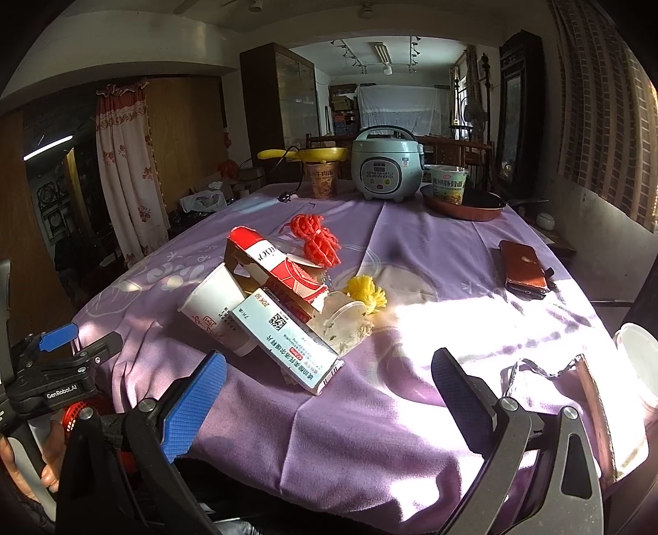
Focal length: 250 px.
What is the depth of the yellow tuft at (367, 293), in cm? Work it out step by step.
True span ≈ 5.6 cm
Edges: (350, 278), (384, 307)
Span in pixels = √((384 - 350)² + (307 - 278)²) = 45 px
Depth = focal length × true span / span in pixels = 250 × 5.6 / 45 = 31.1 cm
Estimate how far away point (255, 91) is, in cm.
198.0
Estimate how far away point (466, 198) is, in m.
0.617
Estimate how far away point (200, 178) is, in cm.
208.5
